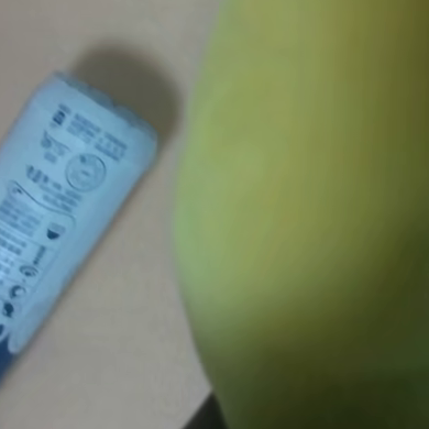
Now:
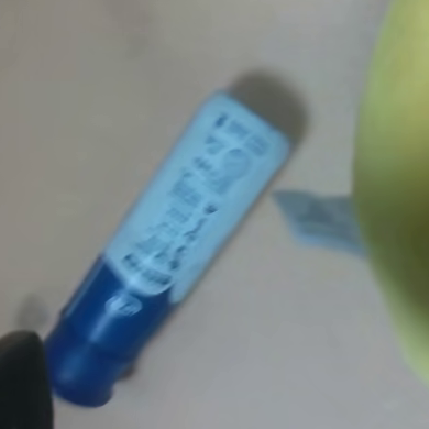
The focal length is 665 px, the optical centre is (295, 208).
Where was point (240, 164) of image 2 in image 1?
[90, 173]
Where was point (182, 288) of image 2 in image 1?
[21, 336]
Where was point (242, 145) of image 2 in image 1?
[92, 148]
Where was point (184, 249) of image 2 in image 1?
[19, 288]
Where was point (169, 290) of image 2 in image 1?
[5, 341]
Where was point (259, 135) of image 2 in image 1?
[114, 134]
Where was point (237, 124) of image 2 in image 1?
[82, 121]
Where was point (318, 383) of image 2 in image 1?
hidden
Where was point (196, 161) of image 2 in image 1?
[29, 170]
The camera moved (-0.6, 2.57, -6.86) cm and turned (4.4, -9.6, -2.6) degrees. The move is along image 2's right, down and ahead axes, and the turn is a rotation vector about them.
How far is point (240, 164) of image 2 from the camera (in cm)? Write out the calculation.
Same point in image 1: (90, 173)
Lens distortion: small
With the camera's turn undone = (90, 173) rotated by (-4.4, 9.6, 2.6) degrees = (208, 218)
Disparity in y = 218 − 164 = 54 px
Pixels from centre = 218 − 208 = 10 px
Depth = (focal length × move down − pixels from centre × move ahead) ÷ disparity = (665 × 2.57 − 10 × (-6.86)) ÷ 54 = (1709.05 − (-68.6)) ÷ 54 = 1777.65 ÷ 54 = 32.9 cm
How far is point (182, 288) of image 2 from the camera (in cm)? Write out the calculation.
Same point in image 1: (21, 336)
Lens distortion: small
With the camera's turn undone = (21, 336) rotated by (-4.4, 9.6, 2.6) degrees = (134, 372)
Disparity in y = 372 − 288 = 84 px
Pixels from centre = 372 − 208 = 164 px
Depth = (focal length × move down − pixels from centre × move ahead) ÷ disparity = (665 × 2.57 − 164 × (-6.86)) ÷ 84 = (1709.05 − (-1125.04)) ÷ 84 = 2834.09 ÷ 84 = 33.7 cm
